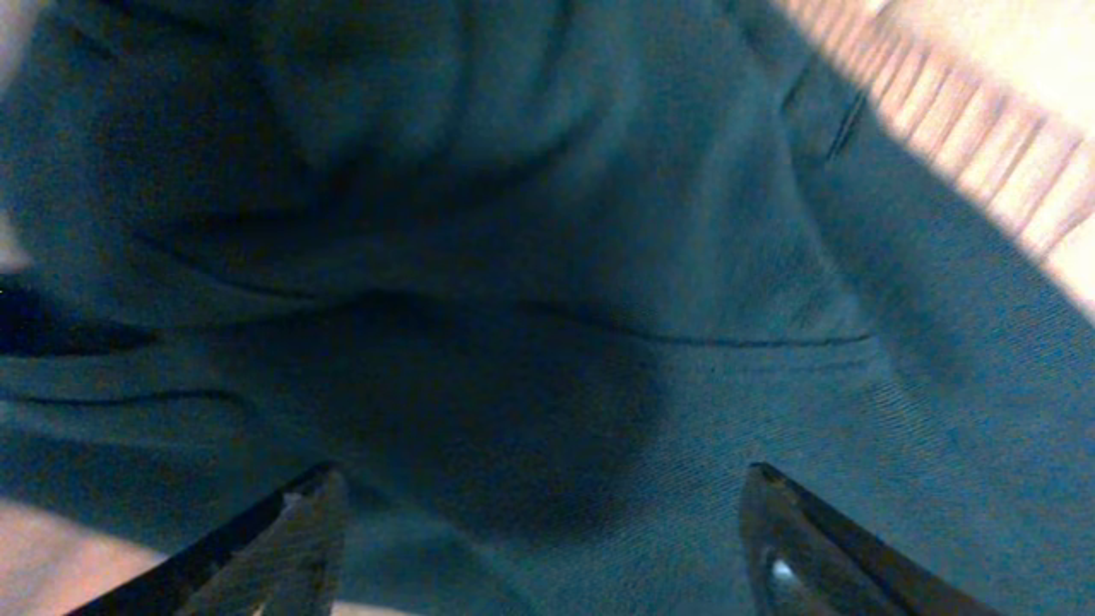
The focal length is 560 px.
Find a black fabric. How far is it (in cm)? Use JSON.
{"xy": [531, 255], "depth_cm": 13.1}
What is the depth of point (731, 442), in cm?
13.2
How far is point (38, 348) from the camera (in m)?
0.128
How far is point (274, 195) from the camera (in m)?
0.134
